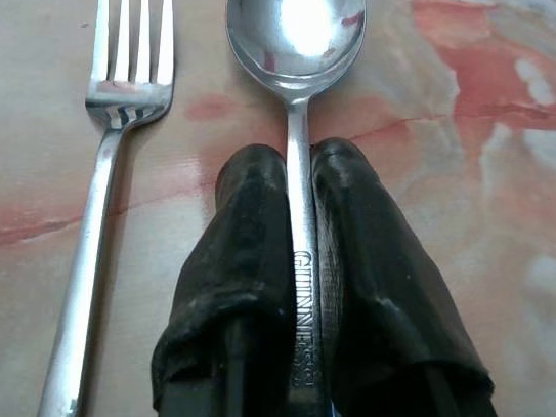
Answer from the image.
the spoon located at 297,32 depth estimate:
12.2 centimeters
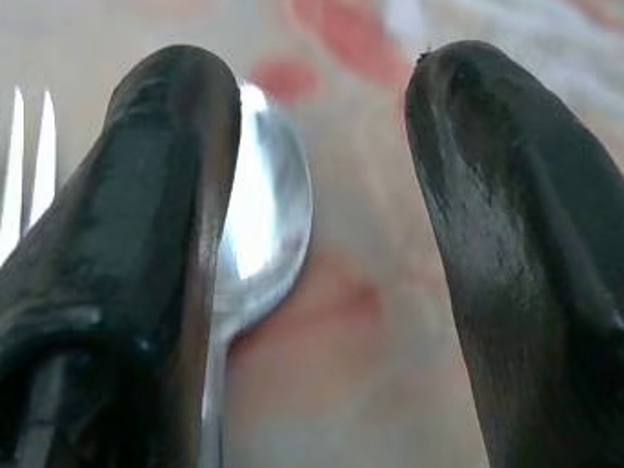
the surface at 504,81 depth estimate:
8.2 centimeters
